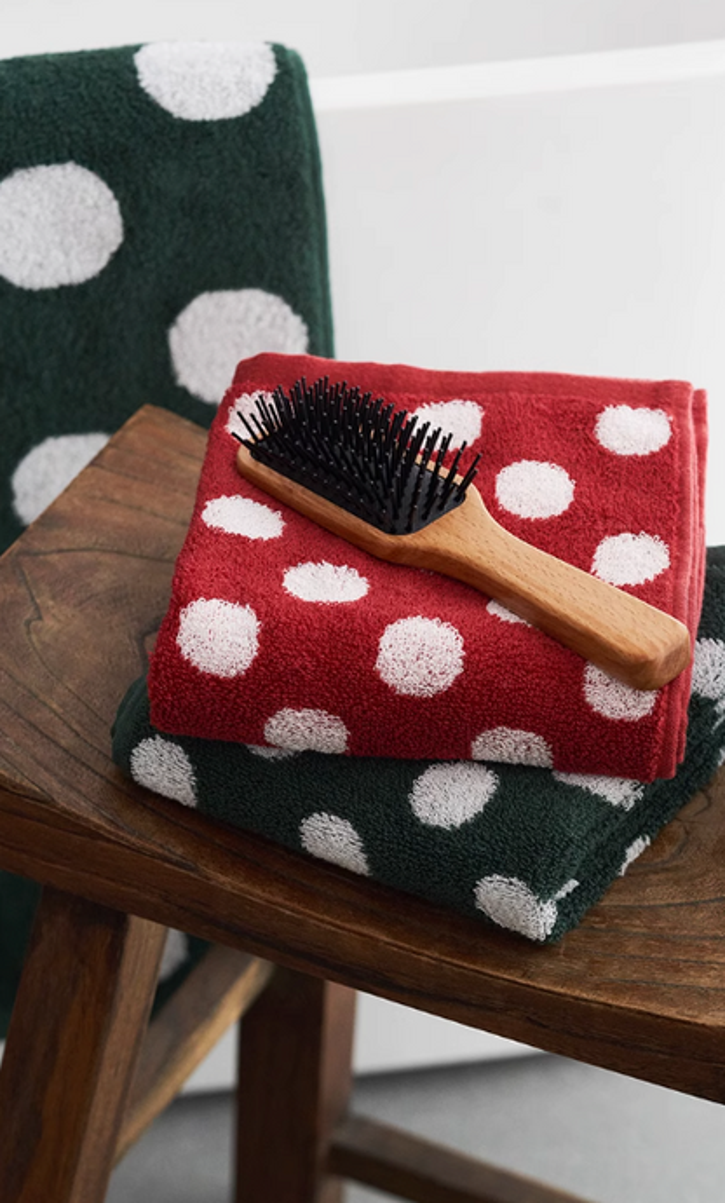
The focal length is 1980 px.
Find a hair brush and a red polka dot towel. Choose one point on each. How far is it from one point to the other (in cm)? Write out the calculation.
Hair brush: pixel (440, 523), depth ≈ 97.8 cm
Red polka dot towel: pixel (431, 632), depth ≈ 93.8 cm
Gap across the image ≈ 5.3 cm
Depth gap = 97.8 - 93.8 = 4.0 cm
Straight-line distance = sqrt(gap across the image^2 + depth gap^2) = sqrt(5.3^2 + 4.0^2) = 6.6 cm
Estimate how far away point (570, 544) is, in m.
0.99
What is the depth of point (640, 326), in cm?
144.1
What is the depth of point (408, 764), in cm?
95.9
